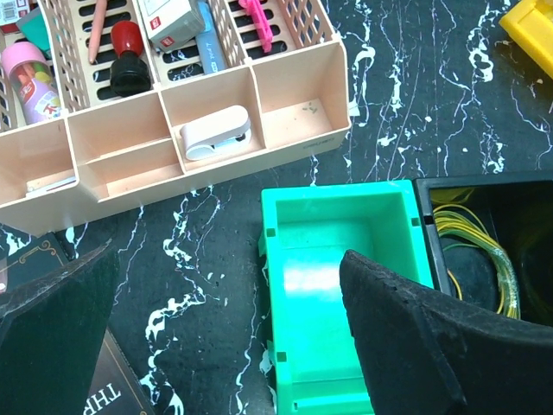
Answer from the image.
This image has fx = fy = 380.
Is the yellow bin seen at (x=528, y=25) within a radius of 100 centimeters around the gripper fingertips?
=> yep
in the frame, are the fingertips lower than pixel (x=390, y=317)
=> nope
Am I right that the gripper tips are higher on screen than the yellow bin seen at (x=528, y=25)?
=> nope
